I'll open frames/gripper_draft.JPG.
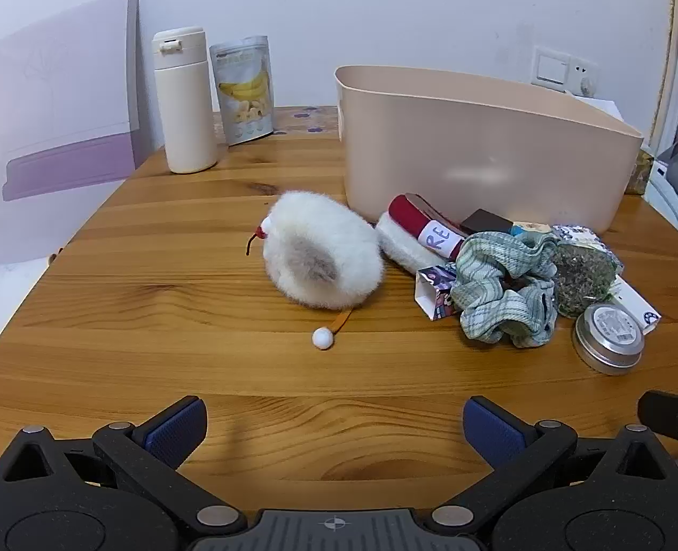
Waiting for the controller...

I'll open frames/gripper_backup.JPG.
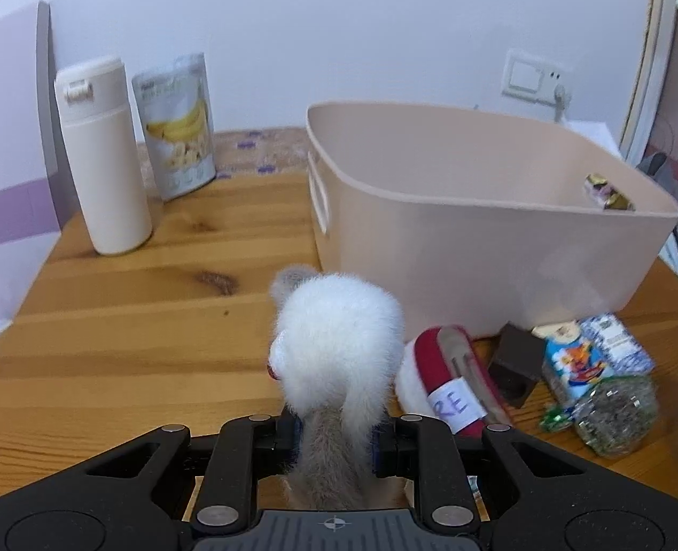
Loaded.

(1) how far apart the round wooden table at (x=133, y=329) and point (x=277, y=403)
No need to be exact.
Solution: Roughly 13 centimetres
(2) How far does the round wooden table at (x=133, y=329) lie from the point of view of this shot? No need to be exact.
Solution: Roughly 27 centimetres
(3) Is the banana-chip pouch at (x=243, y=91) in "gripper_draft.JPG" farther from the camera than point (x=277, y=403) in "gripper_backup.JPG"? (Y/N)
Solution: Y
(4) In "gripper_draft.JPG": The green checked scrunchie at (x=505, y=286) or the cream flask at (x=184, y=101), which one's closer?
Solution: The green checked scrunchie
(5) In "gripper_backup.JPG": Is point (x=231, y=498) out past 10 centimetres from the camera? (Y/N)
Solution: N
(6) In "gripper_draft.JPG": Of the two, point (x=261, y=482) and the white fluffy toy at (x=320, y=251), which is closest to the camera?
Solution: Point (x=261, y=482)
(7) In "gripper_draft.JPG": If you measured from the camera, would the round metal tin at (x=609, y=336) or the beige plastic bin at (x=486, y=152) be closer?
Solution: The round metal tin
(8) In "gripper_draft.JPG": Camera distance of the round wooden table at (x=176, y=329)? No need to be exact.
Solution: Roughly 24 centimetres
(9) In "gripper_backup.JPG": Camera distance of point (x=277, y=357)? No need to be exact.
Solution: Roughly 12 centimetres
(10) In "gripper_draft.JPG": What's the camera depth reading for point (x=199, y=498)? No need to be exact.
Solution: Roughly 6 centimetres
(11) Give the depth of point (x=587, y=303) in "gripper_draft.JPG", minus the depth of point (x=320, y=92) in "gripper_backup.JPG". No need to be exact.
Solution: -38 centimetres
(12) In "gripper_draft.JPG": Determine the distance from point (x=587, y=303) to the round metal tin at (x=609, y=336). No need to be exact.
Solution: Roughly 4 centimetres
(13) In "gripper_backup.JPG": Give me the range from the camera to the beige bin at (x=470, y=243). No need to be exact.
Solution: Roughly 20 centimetres
